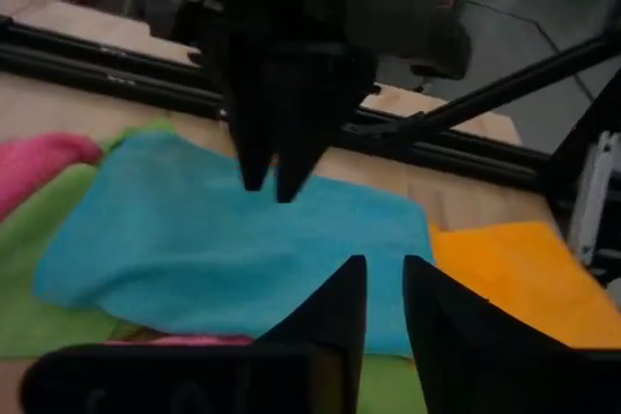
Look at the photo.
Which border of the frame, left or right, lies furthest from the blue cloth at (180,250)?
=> right
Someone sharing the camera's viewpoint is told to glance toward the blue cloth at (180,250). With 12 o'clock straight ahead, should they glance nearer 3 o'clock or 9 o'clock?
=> 9 o'clock
